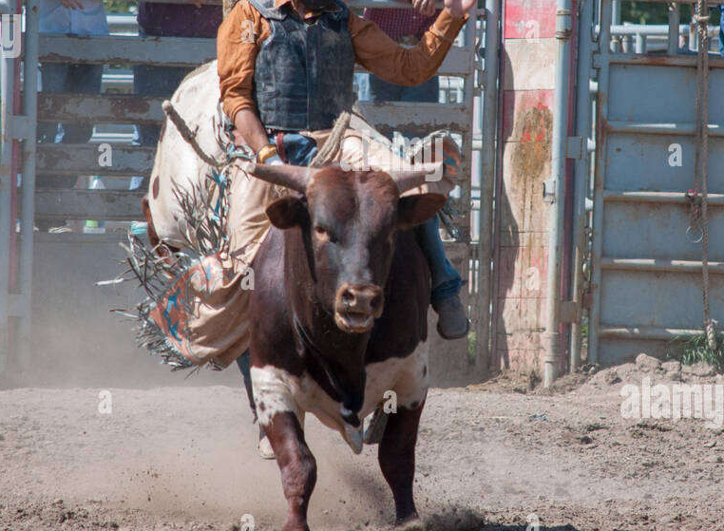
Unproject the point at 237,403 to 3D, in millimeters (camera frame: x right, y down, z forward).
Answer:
(-715, 788, 16530)

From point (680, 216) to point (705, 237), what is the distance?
384 mm

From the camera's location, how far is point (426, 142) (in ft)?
37.4

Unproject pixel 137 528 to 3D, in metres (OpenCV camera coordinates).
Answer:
(-0.88, 1.03, 11.31)

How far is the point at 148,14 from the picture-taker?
18.5 metres

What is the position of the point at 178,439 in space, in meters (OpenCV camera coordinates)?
(-0.93, 0.88, 14.63)

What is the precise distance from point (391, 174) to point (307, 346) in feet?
2.85

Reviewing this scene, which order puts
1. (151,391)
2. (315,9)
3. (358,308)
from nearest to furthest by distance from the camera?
1. (358,308)
2. (315,9)
3. (151,391)

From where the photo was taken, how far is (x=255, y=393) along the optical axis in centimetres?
1125

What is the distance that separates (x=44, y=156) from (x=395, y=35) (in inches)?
92.6

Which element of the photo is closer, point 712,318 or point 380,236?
point 380,236

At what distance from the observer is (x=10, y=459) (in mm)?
13714

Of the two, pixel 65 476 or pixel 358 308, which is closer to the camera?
pixel 358 308

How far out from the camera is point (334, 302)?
10.1 m

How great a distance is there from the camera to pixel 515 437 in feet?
48.6

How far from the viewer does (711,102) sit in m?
17.9

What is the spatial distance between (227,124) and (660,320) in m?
5.51

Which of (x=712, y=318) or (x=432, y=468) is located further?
(x=712, y=318)

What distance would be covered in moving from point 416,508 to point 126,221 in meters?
7.48

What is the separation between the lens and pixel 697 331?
17.7 meters

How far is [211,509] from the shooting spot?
12.2 meters

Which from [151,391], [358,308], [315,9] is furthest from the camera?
[151,391]

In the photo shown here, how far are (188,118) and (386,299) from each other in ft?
11.5
